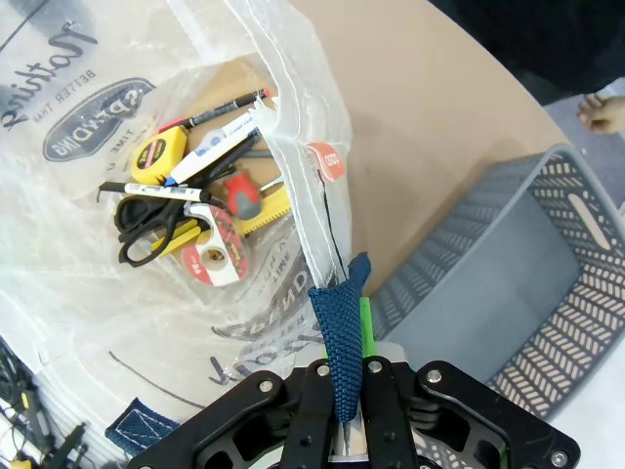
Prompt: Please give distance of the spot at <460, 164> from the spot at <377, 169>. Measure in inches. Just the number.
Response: 3.6

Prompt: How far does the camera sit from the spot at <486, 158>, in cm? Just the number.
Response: 35.4

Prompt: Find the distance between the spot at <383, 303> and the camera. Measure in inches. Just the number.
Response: 12.7

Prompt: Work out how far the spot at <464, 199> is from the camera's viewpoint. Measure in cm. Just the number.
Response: 34.5

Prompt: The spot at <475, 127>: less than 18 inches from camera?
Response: Yep.

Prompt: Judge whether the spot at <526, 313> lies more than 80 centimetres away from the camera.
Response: Nope.

